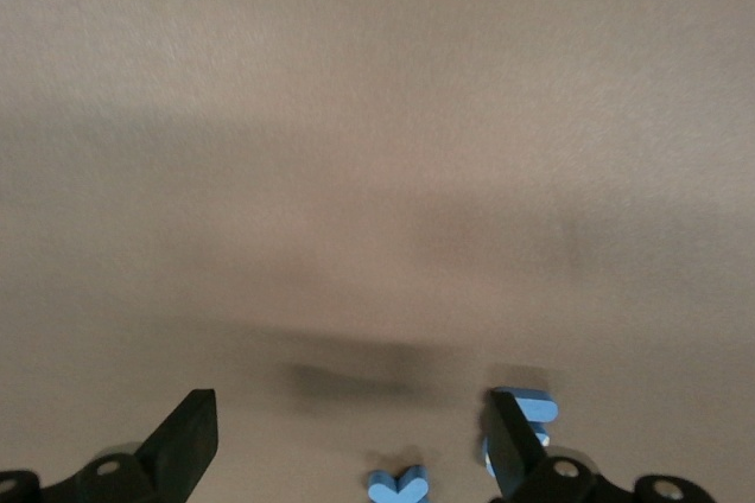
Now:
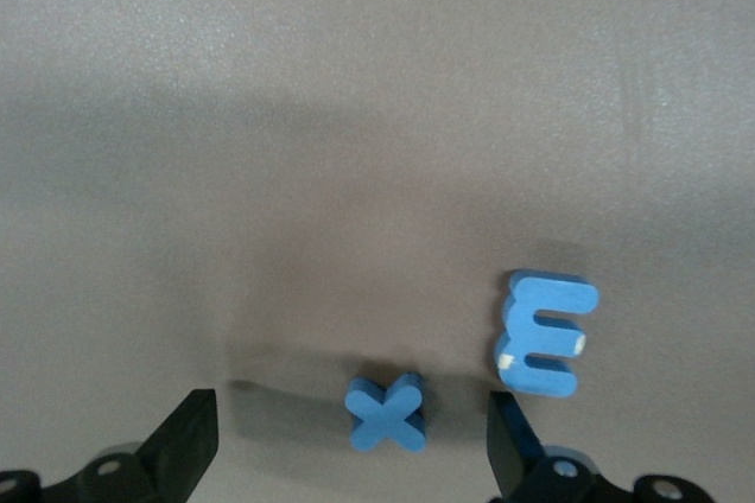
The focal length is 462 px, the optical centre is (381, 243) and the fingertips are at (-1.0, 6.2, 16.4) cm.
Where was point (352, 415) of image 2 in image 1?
[373, 502]
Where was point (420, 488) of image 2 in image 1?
out of view
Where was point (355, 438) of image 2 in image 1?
out of view
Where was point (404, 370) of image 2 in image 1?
[412, 463]
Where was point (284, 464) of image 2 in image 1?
out of view
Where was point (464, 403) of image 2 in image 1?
[461, 489]
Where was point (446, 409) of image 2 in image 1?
[447, 494]
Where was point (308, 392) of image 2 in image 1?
[337, 481]
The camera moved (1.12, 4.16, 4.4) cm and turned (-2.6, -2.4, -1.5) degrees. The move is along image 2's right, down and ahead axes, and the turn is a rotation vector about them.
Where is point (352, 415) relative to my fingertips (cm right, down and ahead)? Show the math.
In image 1: (373, 502)
Lens distortion: small
With the camera's turn undone = (373, 502) rotated by (2.6, 2.4, 1.5) degrees = (386, 475)
Disparity in y = 475 − 415 = 60 px
Pixels from centre = 475 − 243 = 232 px
Depth = (focal length × move down − pixels from centre × move ahead) / disparity = (462 × 4.16 − 232 × 4.4) / 60 = (1921.92 − 1020.8) / 60 = 901.12 / 60 = 15.0 cm
Right of the camera = (x − centre x) × depth / focal length = (352 − 381) × 15.0 / 462 = -0.9 cm
Down from the camera = (y − centre y) × depth / focal length = (415 − 243) × 15.0 / 462 = 5.6 cm
From the fingertips = (right, down, depth) − fingertips = (-0.9, 5.6, 15.0) − (-1.0, 6.2, 16.4) = (0.1, -0.6, -1.4) cm
Would the fingertips close on that exact spot? yes
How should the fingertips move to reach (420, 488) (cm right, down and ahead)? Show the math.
In image 1: out of view, so can't triangulate
Depth by eye ≈ 15.7 cm
Right of the camera = (x − centre x) × depth / focal length = (420 − 381) × 15.7 / 462 = 1.3 cm
Down from the camera = (y − centre y) × depth / focal length = (488 − 243) × 15.7 / 462 = 8.3 cm
From the fingertips = (right, down, depth) − fingertips = (1.3, 8.3, 15.7) − (-1.0, 6.2, 16.4) = (2.3, 2.1, -0.7) cm
Would the fingertips close on that exact spot? no
